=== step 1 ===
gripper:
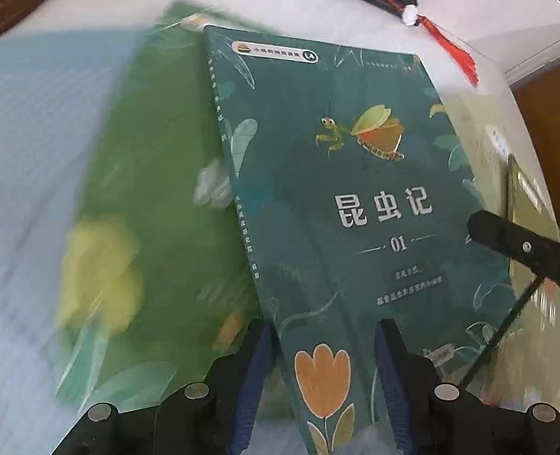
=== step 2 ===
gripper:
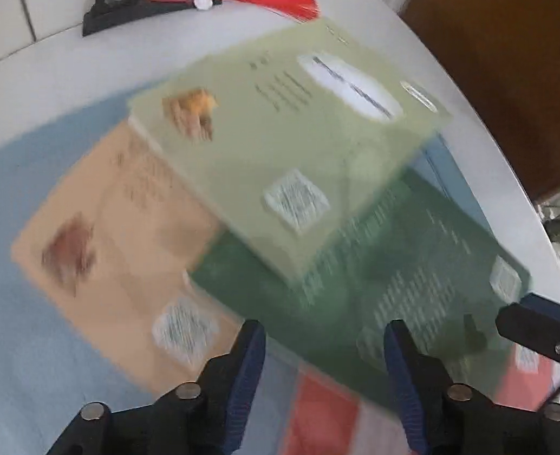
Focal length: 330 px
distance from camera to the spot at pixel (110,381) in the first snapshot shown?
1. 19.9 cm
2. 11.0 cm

2. 11.0 cm

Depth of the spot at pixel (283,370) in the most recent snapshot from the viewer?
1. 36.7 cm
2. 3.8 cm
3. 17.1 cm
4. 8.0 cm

3. 17.1 cm

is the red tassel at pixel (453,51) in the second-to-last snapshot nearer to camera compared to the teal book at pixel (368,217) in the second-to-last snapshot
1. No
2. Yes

1. No

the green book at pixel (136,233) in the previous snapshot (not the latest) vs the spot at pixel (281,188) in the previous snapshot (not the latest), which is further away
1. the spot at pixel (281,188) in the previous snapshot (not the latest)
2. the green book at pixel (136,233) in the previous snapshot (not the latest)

1. the spot at pixel (281,188) in the previous snapshot (not the latest)

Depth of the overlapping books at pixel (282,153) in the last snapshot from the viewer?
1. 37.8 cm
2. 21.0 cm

2. 21.0 cm

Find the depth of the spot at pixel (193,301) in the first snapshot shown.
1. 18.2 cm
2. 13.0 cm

2. 13.0 cm

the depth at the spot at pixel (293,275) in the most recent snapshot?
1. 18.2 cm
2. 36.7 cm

1. 18.2 cm

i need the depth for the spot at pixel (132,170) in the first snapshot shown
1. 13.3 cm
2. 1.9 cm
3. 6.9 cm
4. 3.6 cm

1. 13.3 cm

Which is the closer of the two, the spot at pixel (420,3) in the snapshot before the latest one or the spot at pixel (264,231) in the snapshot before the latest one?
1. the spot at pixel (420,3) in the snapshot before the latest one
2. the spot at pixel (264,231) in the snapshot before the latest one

2. the spot at pixel (264,231) in the snapshot before the latest one

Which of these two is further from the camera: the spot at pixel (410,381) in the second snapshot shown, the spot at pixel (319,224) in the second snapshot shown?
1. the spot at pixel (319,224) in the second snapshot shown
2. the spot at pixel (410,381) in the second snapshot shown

1. the spot at pixel (319,224) in the second snapshot shown

